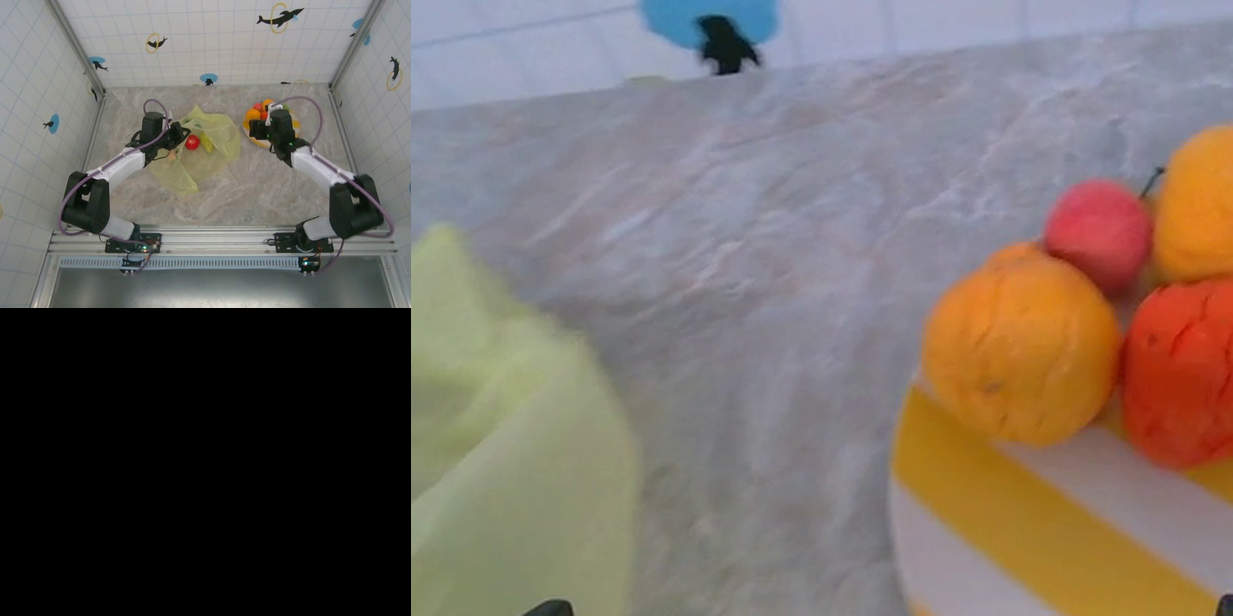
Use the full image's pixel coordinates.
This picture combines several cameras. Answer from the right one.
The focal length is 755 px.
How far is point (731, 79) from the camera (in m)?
0.455
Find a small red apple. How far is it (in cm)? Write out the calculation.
Location: (1101, 237)
Edges: (1058, 198), (1147, 263)
Span in the image = sqrt((1147 - 1058)**2 + (263 - 198)**2) = 110 px
Real span ~ 4.1 cm
Depth = focal length * real span / span in the image = 755 * 4.1 / 110 = 28.1 cm
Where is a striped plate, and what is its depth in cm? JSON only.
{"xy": [1122, 576], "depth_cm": 24.2}
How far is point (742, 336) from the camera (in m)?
0.341
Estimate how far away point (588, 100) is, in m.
0.480
